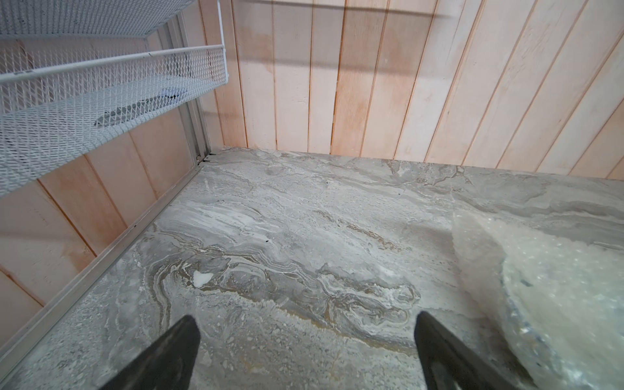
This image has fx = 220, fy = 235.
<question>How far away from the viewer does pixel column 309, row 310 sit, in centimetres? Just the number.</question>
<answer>20.6</answer>
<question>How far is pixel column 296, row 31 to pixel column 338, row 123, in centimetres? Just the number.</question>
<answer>16.0</answer>
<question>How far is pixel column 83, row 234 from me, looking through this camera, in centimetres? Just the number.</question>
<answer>28.2</answer>
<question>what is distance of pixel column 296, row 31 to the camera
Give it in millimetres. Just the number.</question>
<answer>362</answer>
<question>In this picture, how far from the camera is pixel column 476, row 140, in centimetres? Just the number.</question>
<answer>42.5</answer>
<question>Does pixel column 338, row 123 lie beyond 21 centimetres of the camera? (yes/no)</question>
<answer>Yes</answer>
